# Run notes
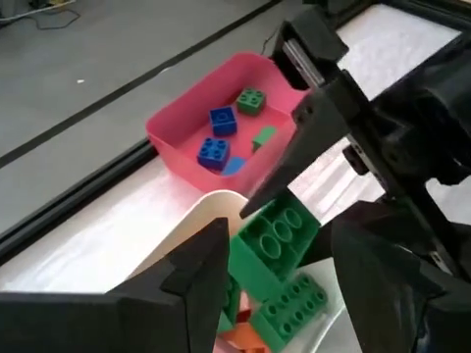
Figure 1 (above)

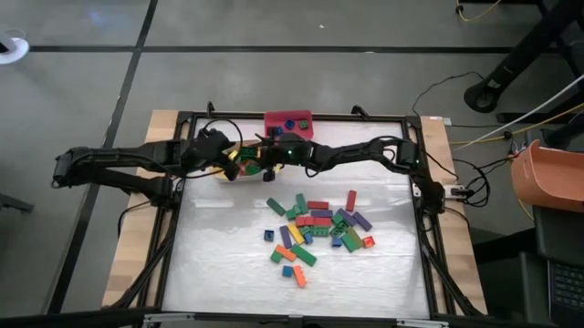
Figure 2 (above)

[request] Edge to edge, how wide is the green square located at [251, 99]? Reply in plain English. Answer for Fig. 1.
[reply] Width-wise, the green square located at [251, 99] comes in at 1.4 in.
